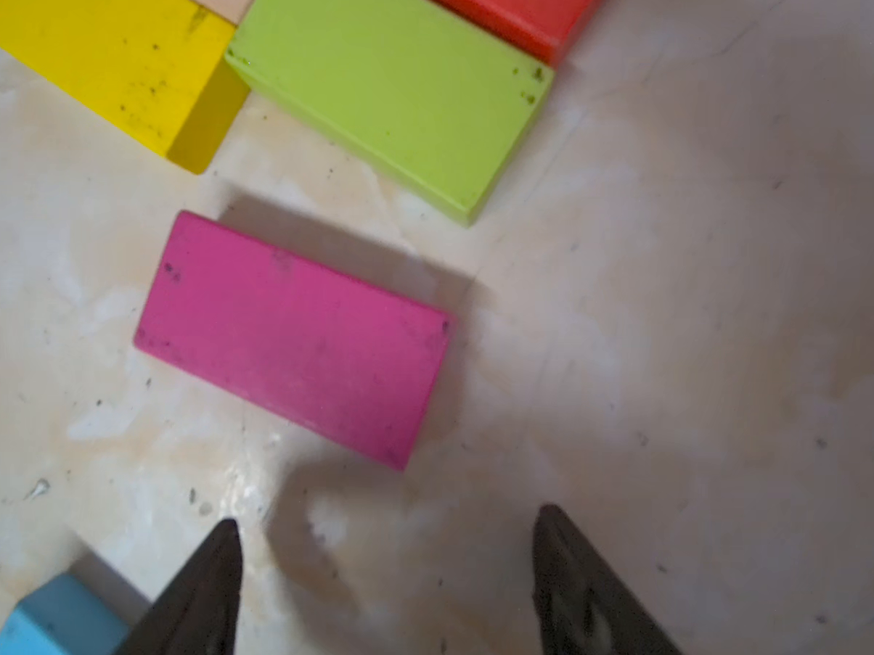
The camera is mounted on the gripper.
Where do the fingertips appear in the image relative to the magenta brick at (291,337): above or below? The fingertips appear below the magenta brick at (291,337) in the image.
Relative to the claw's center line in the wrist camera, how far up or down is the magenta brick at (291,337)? Should be 3.6 centimeters up.
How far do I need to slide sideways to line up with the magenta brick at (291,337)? Maybe 1.7 centimeters to the left.
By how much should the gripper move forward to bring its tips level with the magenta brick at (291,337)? That'd be 1.7 centimeters.
